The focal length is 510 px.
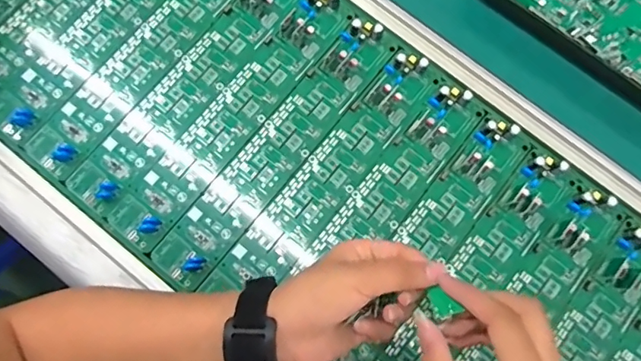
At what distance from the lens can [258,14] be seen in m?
0.456

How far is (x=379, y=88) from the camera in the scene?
1.451 feet

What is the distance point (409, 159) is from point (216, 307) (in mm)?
203

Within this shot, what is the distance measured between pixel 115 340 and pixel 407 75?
31.3 centimetres

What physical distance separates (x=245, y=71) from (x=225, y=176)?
0.096m

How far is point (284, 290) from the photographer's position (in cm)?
32.8

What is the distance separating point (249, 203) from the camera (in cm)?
42.1

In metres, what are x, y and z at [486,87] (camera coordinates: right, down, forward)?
(0.148, -0.083, 0.456)

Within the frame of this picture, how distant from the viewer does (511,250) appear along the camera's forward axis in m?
0.421

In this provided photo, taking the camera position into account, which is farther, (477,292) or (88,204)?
(88,204)

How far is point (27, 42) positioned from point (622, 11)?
0.513 m

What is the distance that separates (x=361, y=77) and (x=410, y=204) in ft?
0.393

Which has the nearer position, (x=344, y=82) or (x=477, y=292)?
(x=477, y=292)

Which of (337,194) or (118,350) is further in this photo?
(337,194)

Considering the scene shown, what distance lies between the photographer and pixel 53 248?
0.393 meters

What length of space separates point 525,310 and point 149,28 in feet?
1.239

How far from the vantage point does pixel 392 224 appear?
1.384 ft

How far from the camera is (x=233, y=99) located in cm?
43.9

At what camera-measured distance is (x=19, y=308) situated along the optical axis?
1.151 ft

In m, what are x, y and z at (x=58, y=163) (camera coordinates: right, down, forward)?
(-0.222, -0.014, 0.423)

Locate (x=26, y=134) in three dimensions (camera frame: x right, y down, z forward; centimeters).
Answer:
(-25.2, -3.9, 42.8)
